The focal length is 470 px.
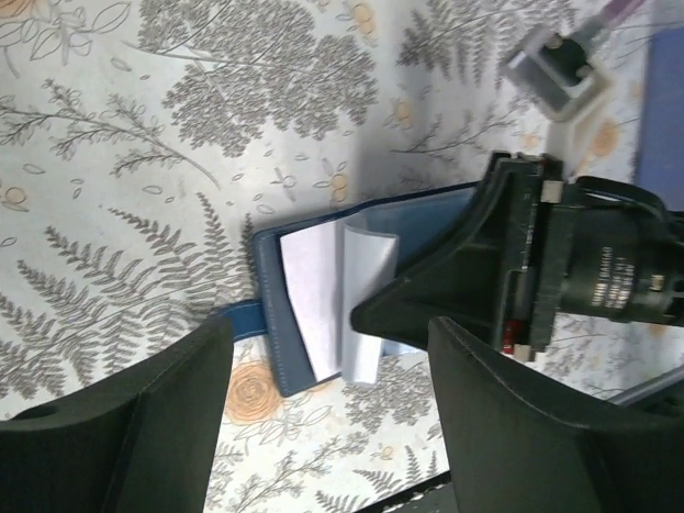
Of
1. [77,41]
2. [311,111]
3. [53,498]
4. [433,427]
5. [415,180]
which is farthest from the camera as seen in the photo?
[433,427]

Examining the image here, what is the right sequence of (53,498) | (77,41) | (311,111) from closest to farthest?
(53,498) < (77,41) < (311,111)

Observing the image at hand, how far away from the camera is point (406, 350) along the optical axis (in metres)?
0.325

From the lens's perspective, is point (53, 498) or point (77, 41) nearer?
point (53, 498)

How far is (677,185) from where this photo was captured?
37.3cm

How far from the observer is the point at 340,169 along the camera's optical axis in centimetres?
28.0

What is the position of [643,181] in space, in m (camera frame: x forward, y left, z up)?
(0.399, -0.256, 0.063)

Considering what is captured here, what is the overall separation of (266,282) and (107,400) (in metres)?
0.181

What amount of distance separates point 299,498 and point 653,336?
1.239ft

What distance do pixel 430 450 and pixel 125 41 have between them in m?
0.328

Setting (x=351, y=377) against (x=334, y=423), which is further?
(x=334, y=423)

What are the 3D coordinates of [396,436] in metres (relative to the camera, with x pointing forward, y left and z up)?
(0.337, -0.039, -0.129)

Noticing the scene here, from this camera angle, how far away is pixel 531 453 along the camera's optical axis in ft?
0.236

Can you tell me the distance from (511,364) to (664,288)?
0.510 feet

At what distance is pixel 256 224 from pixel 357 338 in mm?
87

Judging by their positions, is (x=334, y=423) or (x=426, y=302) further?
(x=334, y=423)

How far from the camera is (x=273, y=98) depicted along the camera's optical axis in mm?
256

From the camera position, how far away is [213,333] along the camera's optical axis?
12.5 centimetres

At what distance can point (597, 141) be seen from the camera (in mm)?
376

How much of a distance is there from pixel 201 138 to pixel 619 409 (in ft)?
0.725

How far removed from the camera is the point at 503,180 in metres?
0.206

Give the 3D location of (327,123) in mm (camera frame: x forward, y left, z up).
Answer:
(272, 8, 76)

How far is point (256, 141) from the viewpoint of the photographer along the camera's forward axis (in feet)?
0.837
